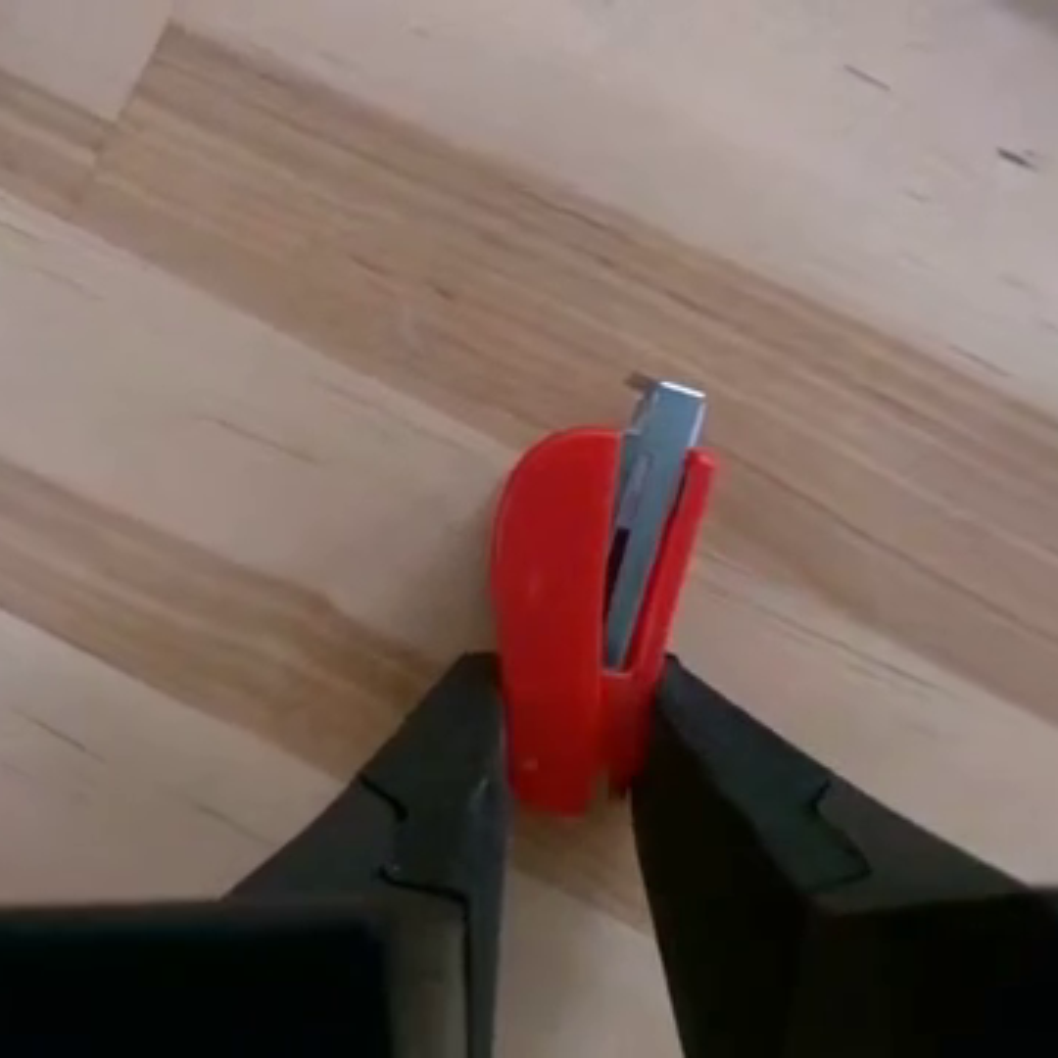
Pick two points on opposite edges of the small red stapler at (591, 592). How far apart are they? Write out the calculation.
True span ≈ 2.0 cm
Edges: (490, 567), (675, 614)
Apparent span = sqrt((675 - 490)^2 + (614 - 567)^2) = 191 px
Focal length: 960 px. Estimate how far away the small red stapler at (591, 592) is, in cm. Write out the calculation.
Depth = focal length * true span / apparent span = 960 * 2.0 / 191 = 10.1 cm
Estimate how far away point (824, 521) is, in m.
0.105
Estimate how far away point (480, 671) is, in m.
0.100
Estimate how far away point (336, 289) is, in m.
0.105
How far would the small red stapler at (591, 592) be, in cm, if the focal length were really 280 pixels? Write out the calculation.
Depth = focal length * true span / apparent span = 280 * 2.0 / 191 = 2.9 cm
